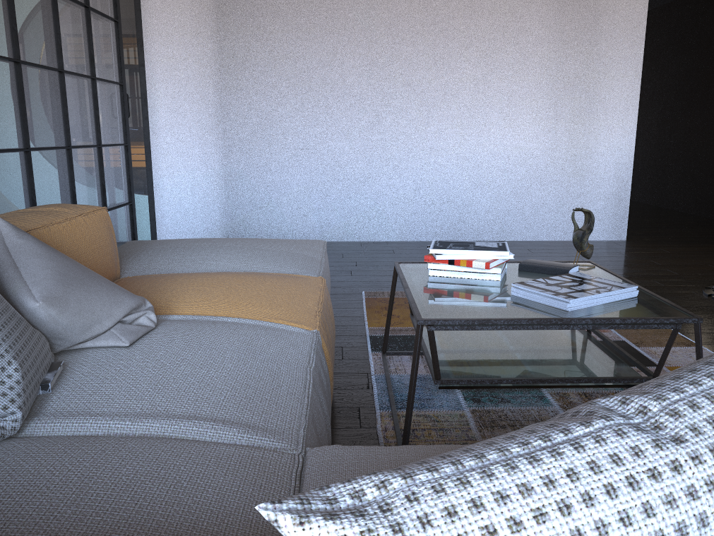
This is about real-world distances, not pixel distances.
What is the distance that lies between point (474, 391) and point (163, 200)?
372 centimetres

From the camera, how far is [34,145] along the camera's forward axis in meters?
2.86

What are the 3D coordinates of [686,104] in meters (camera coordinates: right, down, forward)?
(3.75, -1.86, 7.13)

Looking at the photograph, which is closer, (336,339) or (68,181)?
(336,339)

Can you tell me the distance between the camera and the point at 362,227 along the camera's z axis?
17.2ft

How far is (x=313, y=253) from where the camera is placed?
2.83 m

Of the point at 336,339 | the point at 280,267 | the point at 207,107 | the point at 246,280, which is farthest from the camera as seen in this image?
the point at 207,107

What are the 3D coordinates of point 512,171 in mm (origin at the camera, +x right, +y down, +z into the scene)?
(1282, -792, 5168)

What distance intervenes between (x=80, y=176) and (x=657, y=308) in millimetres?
2882

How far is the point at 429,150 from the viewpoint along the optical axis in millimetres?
5115

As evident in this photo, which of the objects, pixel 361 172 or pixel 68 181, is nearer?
pixel 68 181

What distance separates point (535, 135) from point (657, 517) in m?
5.07

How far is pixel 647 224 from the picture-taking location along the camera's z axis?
20.5 feet

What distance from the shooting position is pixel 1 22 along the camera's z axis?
259cm

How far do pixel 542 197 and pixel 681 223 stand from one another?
204 centimetres

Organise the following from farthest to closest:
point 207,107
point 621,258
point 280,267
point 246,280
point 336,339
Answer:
1. point 207,107
2. point 621,258
3. point 336,339
4. point 280,267
5. point 246,280

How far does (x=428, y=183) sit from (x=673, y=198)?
3871 millimetres

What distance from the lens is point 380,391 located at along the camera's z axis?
2175 millimetres

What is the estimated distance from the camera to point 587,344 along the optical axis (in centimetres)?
209

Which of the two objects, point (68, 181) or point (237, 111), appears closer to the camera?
point (68, 181)

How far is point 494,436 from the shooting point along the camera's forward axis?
1.85 metres

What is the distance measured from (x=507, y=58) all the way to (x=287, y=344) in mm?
4134

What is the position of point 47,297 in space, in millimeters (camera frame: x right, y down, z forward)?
(-616, 59, 1248)
